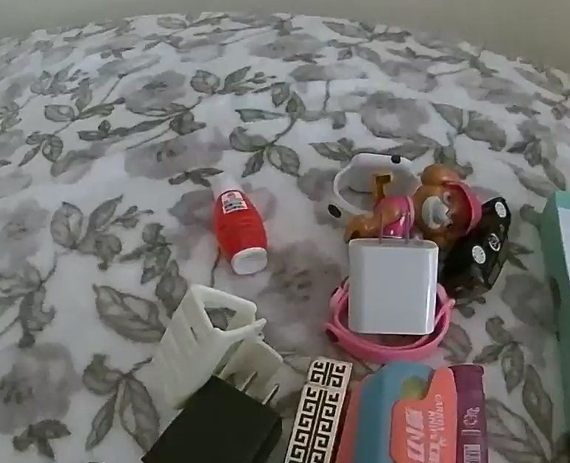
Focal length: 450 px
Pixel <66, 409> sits 8in from the camera.
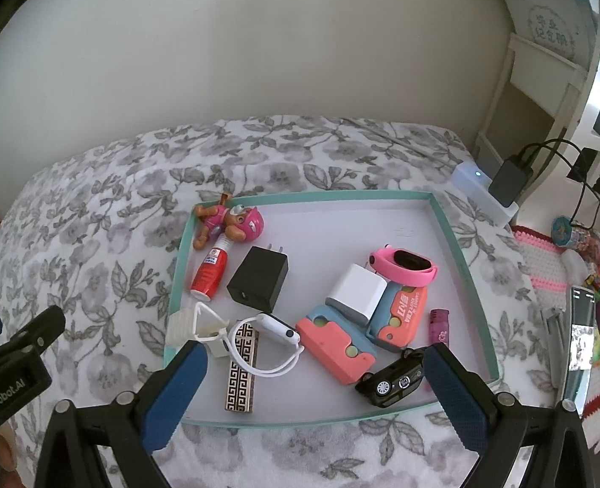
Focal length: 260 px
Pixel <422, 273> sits 8in from the camera.
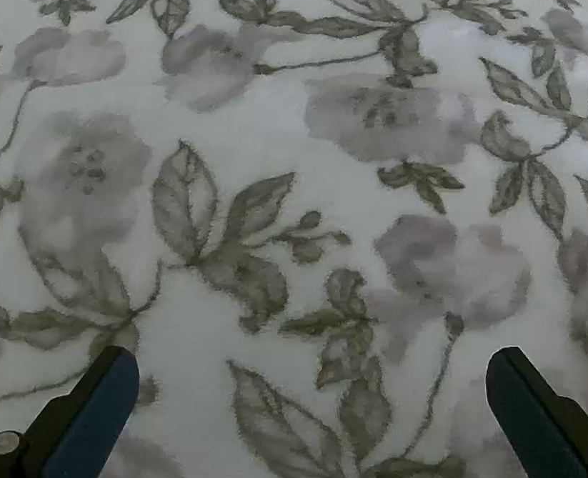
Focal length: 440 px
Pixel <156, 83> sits 7in from the camera.
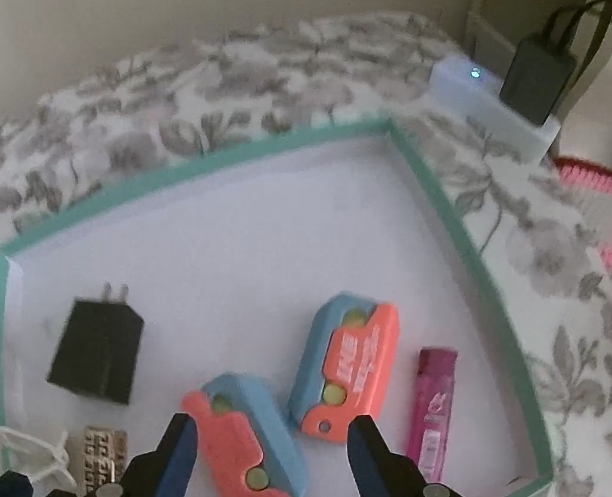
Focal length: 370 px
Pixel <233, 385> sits 6in from the camera.
